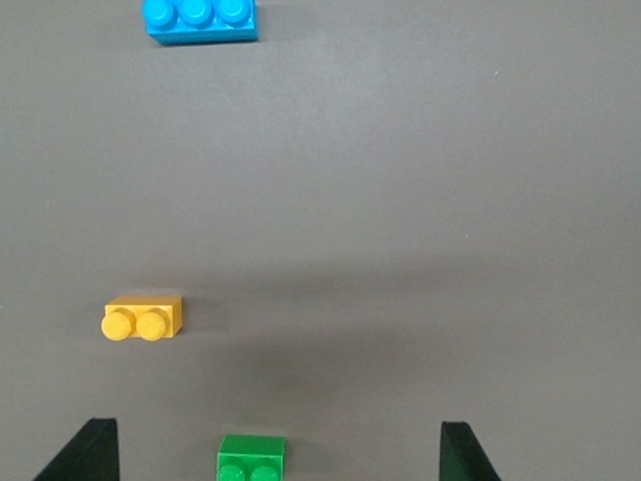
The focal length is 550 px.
Input: Which side of the frame should the green brick seen at [249, 463] be slid toward to align with the gripper?
Output: right
Input: Would the block seen at [142, 319] need to move right or left in this photo to end up aligned with the gripper?
Output: right
Input: with the block seen at [142, 319] as reference, is the green brick seen at [249, 463] up or down in the image
Output: down
